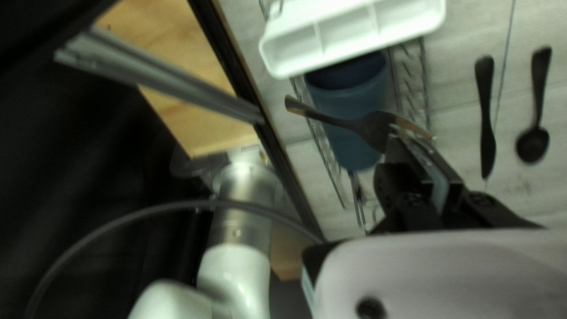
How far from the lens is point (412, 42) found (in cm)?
37.2

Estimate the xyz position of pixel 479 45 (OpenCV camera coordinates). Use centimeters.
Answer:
(23.1, -13.2, 37.1)

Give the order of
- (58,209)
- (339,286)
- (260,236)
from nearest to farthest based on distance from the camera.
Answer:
(339,286)
(260,236)
(58,209)

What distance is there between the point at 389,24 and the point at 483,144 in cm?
29.7

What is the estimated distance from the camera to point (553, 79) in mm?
396

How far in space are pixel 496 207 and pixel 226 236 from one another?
38.9 centimetres

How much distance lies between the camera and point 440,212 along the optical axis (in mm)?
122

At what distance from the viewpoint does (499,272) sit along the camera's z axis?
0.073m

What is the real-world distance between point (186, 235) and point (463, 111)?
0.669 meters

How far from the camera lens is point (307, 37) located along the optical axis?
0.966ft

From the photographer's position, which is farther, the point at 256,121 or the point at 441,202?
the point at 256,121

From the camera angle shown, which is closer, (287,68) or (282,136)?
(287,68)

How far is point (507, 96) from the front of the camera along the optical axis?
0.415 meters

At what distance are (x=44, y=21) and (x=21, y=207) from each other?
508 mm

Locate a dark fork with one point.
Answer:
(354, 122)

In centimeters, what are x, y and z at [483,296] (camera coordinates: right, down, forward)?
(4.3, 2.9, 6.8)

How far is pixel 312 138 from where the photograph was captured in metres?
0.481

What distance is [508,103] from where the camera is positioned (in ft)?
1.386
